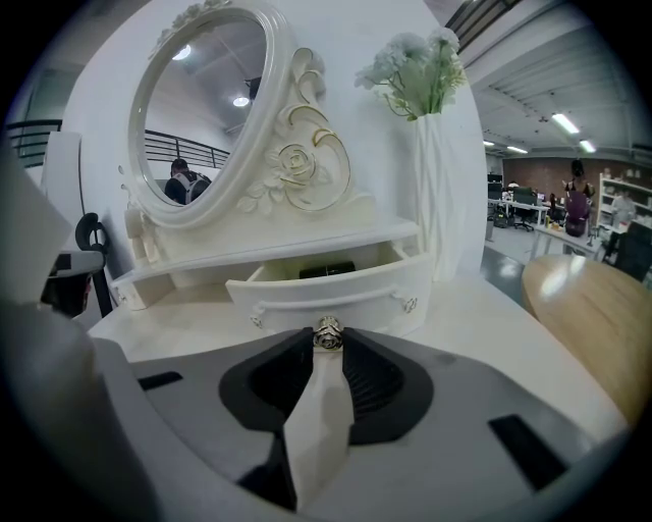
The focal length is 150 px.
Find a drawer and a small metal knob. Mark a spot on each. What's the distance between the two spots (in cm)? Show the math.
Drawer: pixel (385, 296), depth ≈ 9.9 cm
Small metal knob: pixel (327, 326), depth ≈ 9.8 cm
Gap across the image ≈ 4.4 cm
Depth gap = 9.9 − 9.8 = 0.1 cm
Total distance = √(gap across the image² + depth gap²) = √(4.4² + 0.1²) = 4.4 cm
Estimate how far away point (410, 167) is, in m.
0.25
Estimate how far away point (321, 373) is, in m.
0.11
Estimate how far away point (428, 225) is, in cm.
16.4
